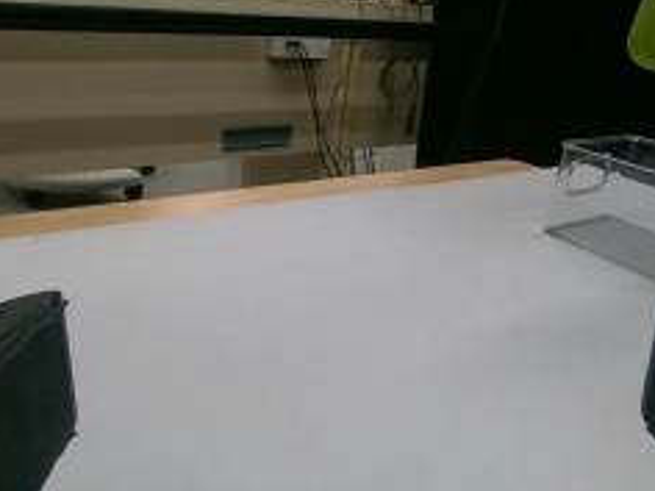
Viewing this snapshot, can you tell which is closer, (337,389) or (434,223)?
(337,389)

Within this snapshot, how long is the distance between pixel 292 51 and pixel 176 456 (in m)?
1.47

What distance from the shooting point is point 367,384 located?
27.9cm

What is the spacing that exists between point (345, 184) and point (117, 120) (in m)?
0.98

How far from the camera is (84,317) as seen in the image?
0.30 metres

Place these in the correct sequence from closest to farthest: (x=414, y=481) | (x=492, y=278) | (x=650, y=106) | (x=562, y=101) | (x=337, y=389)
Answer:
(x=414, y=481) < (x=337, y=389) < (x=492, y=278) < (x=650, y=106) < (x=562, y=101)

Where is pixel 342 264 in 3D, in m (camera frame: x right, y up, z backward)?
(0.009, -0.013, -0.397)

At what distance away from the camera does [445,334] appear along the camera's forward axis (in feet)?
1.08

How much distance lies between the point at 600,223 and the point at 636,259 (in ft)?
0.12

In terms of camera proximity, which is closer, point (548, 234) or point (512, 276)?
point (512, 276)

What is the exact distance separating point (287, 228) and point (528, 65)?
1.00 meters

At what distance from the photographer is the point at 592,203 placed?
458 mm

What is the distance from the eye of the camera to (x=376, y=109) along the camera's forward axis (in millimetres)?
1793

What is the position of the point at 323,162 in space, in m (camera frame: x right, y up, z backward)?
(-0.015, 0.247, -1.812)

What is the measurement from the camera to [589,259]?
17.86 inches

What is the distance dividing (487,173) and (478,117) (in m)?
0.73

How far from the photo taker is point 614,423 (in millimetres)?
272

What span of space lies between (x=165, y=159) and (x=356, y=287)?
1.26 meters

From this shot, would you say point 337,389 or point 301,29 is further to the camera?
point 301,29

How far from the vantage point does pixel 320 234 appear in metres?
0.44

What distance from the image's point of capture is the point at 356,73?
1706 millimetres

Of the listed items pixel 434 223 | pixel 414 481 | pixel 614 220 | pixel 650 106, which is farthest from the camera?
pixel 650 106

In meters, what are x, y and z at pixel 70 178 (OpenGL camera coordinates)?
(-0.855, 0.222, -1.961)
